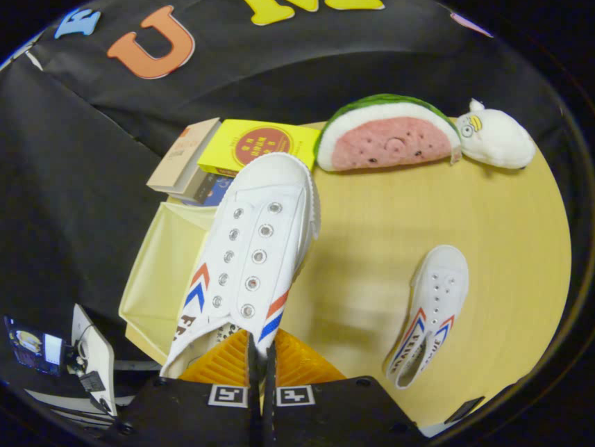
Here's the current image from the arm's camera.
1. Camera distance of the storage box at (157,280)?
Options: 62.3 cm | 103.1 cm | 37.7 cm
37.7 cm
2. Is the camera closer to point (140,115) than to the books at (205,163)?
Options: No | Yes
No
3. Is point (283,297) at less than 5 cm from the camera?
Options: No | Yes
No
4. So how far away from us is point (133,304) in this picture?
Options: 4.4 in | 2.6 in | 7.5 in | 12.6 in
12.6 in
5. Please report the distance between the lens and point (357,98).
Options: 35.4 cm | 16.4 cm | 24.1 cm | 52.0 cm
52.0 cm
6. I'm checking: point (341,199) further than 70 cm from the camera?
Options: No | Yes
No
